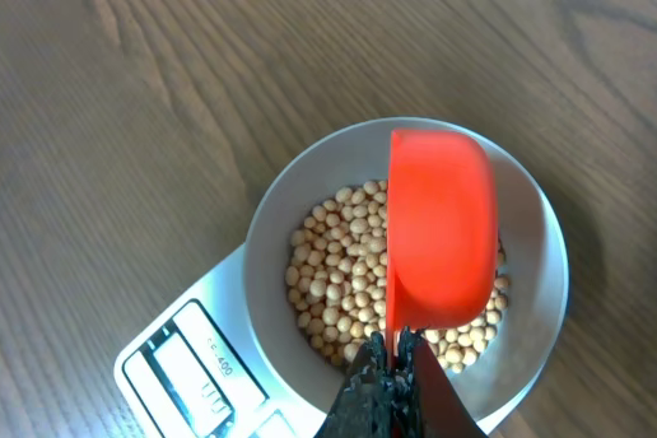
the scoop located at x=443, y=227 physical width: 2.9 cm
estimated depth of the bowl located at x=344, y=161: 17.9 cm
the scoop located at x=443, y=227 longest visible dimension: 5.5 cm
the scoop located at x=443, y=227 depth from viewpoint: 10.5 cm
